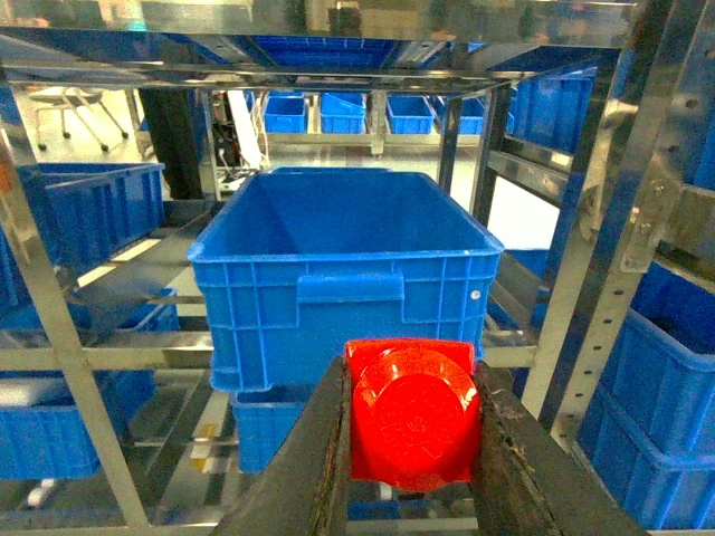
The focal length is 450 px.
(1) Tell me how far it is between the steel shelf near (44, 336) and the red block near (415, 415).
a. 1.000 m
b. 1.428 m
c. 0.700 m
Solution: c
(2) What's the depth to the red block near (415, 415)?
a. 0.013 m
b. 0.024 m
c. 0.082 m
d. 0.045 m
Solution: c
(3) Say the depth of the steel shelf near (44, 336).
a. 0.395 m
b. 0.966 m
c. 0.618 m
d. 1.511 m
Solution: c
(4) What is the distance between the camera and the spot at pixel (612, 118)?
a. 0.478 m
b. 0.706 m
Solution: a
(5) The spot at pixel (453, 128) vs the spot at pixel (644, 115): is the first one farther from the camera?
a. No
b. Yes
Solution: b
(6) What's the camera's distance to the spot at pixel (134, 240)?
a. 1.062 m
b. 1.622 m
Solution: a
